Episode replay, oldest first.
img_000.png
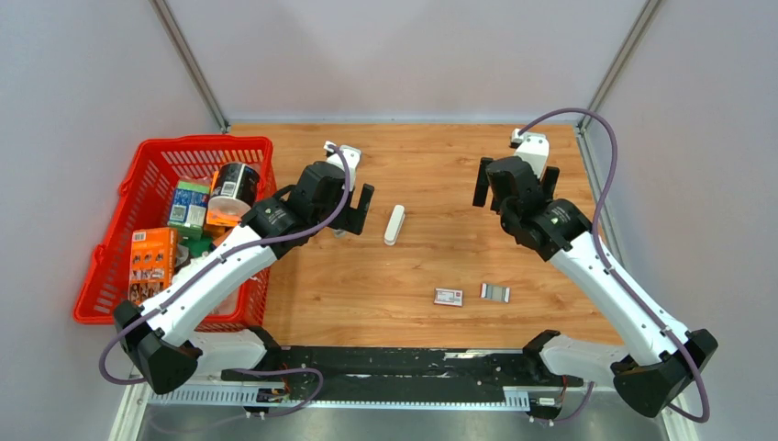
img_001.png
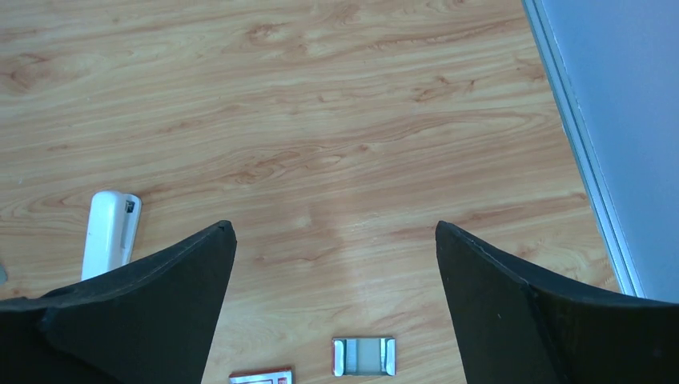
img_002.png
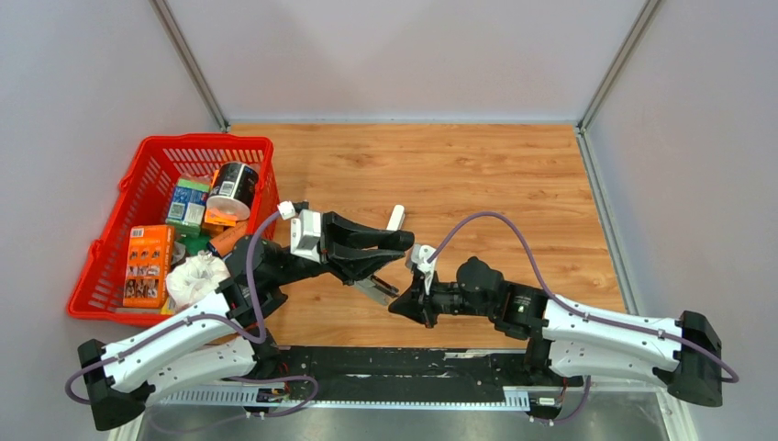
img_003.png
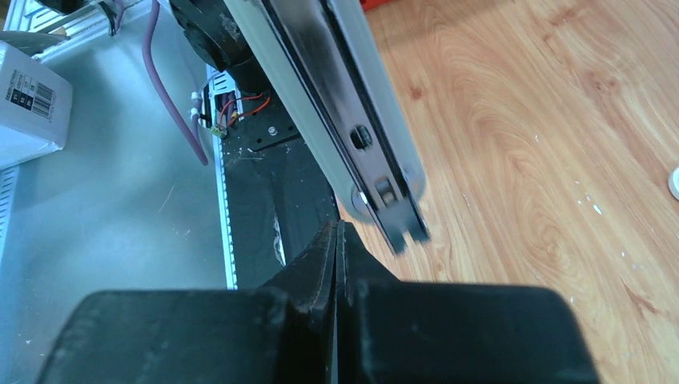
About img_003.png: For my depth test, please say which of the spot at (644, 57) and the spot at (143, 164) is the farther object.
That would be the spot at (143, 164).
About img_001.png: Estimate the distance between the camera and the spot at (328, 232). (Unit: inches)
Close to 16.1 inches.
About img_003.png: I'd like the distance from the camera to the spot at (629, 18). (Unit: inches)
About 13.1 inches.
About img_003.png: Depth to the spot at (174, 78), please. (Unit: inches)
It's about 19.5 inches away.
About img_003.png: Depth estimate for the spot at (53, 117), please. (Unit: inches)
19.6 inches, roughly.
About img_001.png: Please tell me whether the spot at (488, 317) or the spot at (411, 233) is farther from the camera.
The spot at (411, 233) lies farther out.
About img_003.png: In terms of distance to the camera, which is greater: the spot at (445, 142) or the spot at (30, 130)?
The spot at (30, 130) is further away.
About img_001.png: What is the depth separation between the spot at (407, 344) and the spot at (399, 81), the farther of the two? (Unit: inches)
Close to 2.4 inches.
